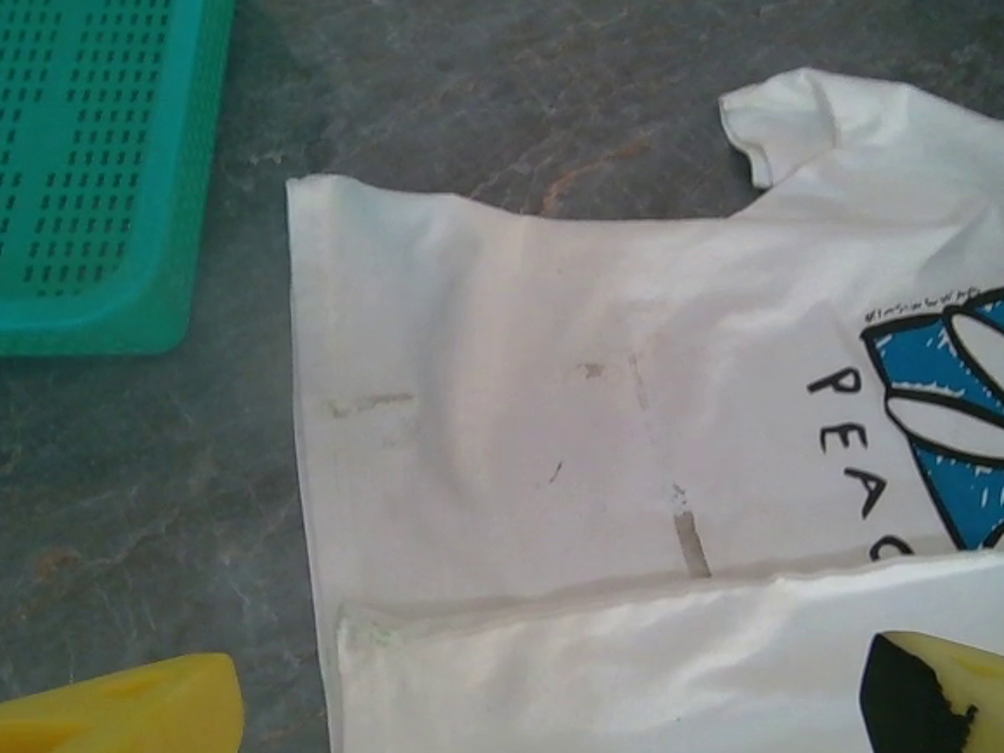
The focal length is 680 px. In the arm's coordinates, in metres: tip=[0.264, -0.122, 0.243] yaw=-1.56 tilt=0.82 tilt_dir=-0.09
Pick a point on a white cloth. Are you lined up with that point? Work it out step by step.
White cloth: at (843, 373)
Going straight down, the gripper lands at: (503, 676)
Error right in the picture ≈ 0.183 m
Error up in the picture ≈ 0.152 m
Picture right, in the arm's axes = (cos(yaw), sin(yaw)) = (cos(-1.56), sin(-1.56)) = (0.011, -1.000)
Picture up, in the arm's axes = (-sin(yaw), cos(yaw)) = (1.000, 0.011)
Move = error right · picture right + error up · picture up = 0.183 · (0.011, -1.000) + 0.152 · (1.000, 0.011) = (0.154, -0.181) m
Target = tip + move = (0.264, -0.122) + (0.154, -0.181) = (0.418, -0.303) m
Distance to move = √(0.154² + (-0.181)²) = 0.238 m
Lined up (within 0.02 m)? 0.238 ≥ 0.02, so no
